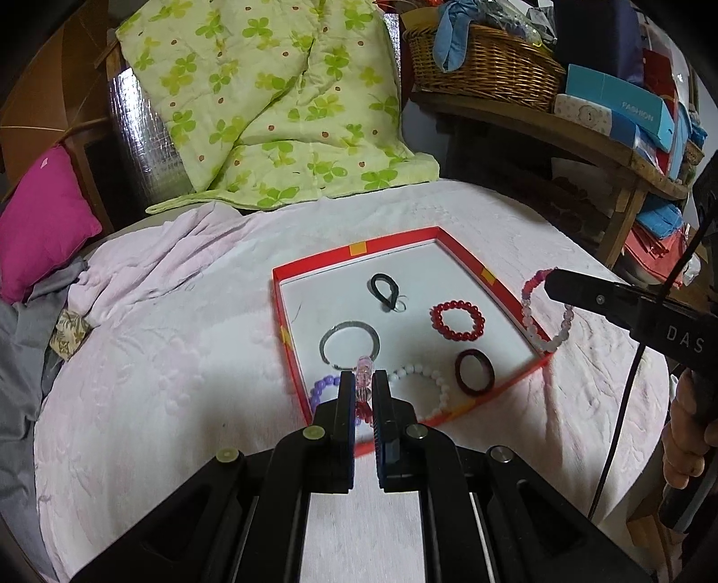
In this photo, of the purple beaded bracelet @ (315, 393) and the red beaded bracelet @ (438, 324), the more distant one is the red beaded bracelet.
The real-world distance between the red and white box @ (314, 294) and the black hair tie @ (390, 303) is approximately 100 millimeters.
